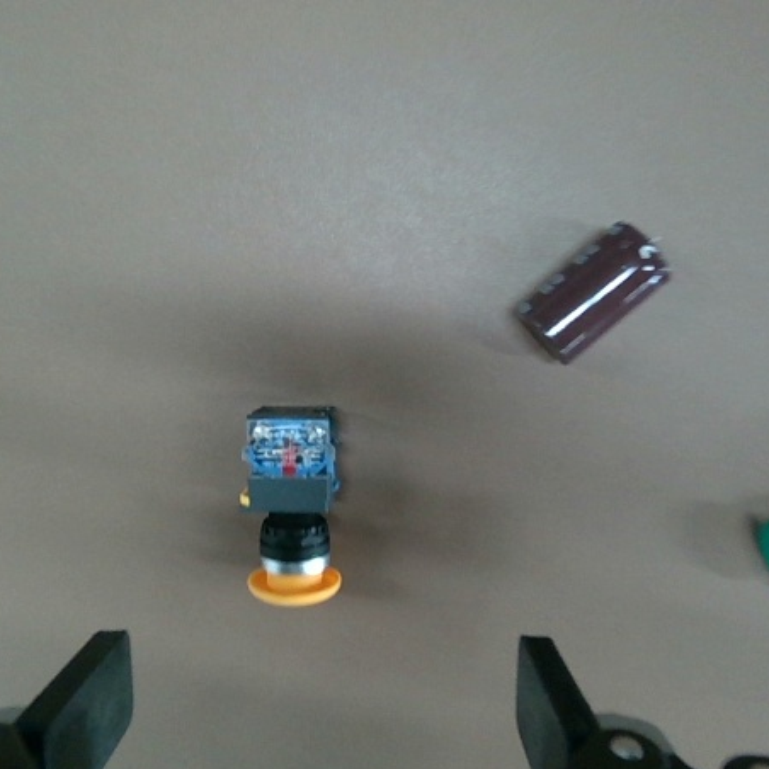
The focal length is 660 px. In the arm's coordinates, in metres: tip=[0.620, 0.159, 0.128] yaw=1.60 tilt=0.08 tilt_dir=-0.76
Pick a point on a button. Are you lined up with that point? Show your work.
Button: pixel (288, 495)
Where the gripper would land: (362, 495)
Gap right in the image ≈ -0.028 m
Gap up in the image ≈ 0.009 m
Image right, in the arm's axes = (cos(yaw), sin(yaw)) = (cos(1.60), sin(1.60)) = (-0.029, 1.000)
Image up, in the arm's axes = (-sin(yaw), cos(yaw)) = (-1.000, -0.029)
Move = gap right * image right + gap up * image up = -0.028 * (-0.029, 1.000) + 0.009 * (-1.000, -0.029) = (-0.008, -0.028) m
Target = tip + move = (0.620, 0.159) + (-0.008, -0.028) = (0.612, 0.131) m
Distance to move = sqrt((-0.008)^2 + (-0.028)^2) = 0.029 m
Lined up (within 0.02 m)? 0.029 >= 0.02, so no
